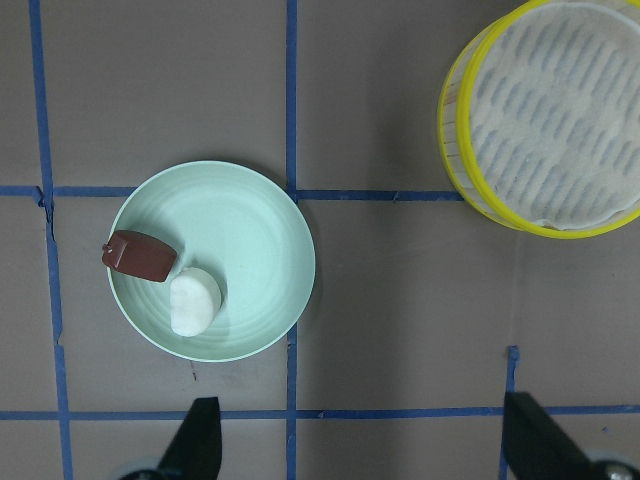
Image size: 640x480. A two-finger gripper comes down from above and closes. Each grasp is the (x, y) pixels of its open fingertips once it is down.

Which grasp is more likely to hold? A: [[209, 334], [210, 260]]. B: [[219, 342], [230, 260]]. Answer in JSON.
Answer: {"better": "A", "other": "slips"}

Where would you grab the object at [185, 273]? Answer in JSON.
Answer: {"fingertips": [[191, 257], [209, 332]]}

